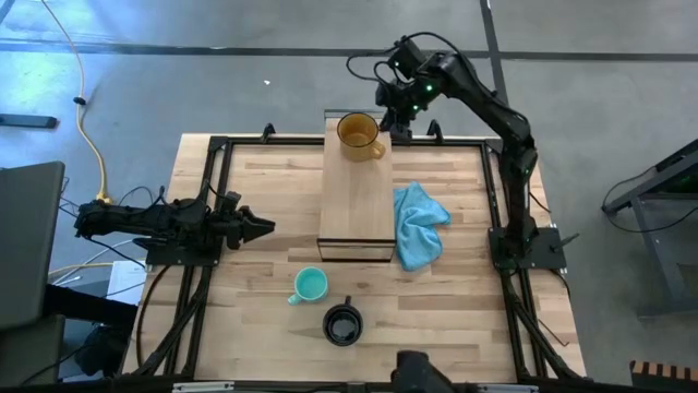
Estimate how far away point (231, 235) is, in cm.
78.1
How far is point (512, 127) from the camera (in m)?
0.679
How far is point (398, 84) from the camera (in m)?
0.845
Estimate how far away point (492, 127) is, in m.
0.702
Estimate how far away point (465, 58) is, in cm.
67.8
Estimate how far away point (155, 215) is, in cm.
82.7
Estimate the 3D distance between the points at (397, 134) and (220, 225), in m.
0.470
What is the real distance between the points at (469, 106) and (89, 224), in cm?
92.9
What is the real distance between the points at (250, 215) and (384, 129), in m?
0.407
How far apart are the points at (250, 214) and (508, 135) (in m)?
0.630
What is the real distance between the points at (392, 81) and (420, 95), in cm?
12.9
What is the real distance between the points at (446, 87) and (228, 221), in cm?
57.6
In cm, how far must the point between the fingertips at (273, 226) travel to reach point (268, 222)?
2.3
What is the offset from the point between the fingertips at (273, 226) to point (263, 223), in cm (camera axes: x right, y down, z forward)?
-2.9, -0.7, 1.5
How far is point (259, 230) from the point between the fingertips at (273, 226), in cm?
4.6
